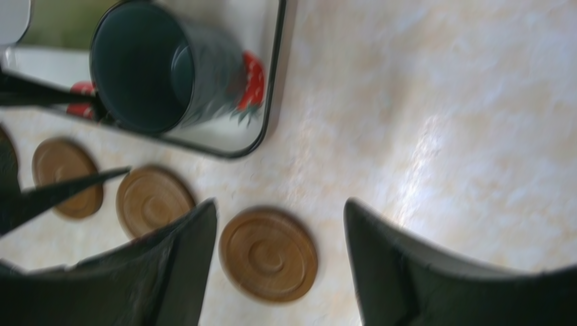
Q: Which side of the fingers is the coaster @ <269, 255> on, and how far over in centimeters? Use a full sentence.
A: Seen from the wrist camera, the coaster @ <269, 255> is offset from the fingertips by 1.7 centimeters to the left.
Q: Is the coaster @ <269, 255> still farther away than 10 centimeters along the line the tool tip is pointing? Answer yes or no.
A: no
